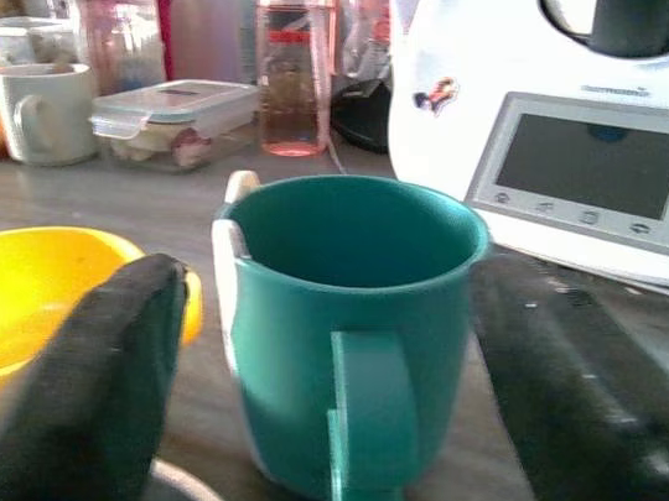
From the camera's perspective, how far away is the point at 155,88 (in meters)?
0.50

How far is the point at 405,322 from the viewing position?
12.6 centimetres

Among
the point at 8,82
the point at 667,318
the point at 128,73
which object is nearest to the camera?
the point at 667,318

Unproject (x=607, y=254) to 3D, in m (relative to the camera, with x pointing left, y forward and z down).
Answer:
(-0.144, 0.270, 0.002)

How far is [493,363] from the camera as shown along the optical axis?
86 mm

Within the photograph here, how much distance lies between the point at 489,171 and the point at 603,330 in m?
0.26

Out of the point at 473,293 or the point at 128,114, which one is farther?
the point at 128,114

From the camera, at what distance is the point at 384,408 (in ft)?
0.37

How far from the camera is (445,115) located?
1.112 ft

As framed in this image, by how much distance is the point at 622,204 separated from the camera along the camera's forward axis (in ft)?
0.90

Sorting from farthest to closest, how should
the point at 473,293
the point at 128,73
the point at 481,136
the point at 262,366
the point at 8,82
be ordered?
the point at 128,73 → the point at 8,82 → the point at 481,136 → the point at 262,366 → the point at 473,293

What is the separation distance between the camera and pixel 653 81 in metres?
0.29

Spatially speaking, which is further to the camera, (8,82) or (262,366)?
(8,82)

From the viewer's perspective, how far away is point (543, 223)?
0.29m

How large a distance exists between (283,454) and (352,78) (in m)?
0.45

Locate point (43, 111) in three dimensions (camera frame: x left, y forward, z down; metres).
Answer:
(0.258, 0.429, -0.123)

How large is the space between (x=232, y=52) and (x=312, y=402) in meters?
0.59

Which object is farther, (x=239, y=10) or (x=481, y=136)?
(x=239, y=10)

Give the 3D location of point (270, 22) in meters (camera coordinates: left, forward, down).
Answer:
(0.060, 0.461, -0.213)

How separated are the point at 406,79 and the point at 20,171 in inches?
14.05

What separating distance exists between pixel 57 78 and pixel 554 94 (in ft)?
1.32

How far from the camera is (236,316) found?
14.5 centimetres

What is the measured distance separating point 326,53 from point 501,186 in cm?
25.4
